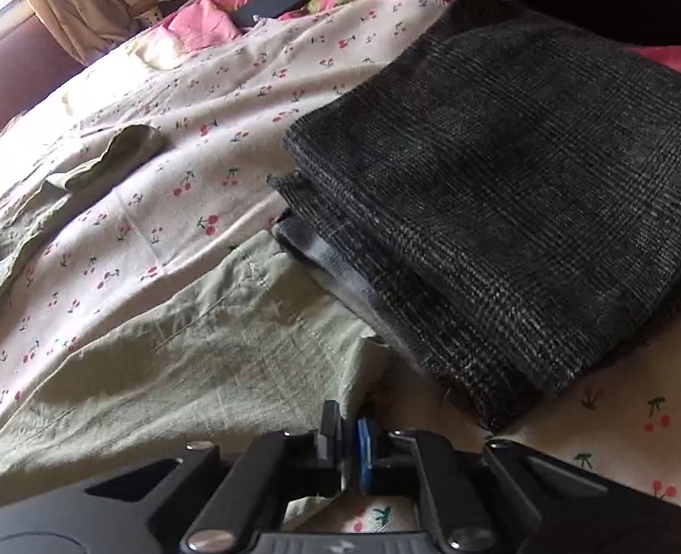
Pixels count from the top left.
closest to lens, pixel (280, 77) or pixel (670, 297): Pixel (670, 297)
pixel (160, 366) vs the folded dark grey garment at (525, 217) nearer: The folded dark grey garment at (525, 217)
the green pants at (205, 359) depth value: 18.8 centimetres
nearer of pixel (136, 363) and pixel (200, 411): Pixel (200, 411)
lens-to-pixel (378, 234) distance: 16.7 centimetres
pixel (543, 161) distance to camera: 18.0 centimetres
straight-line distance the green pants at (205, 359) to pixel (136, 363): 4.0 centimetres
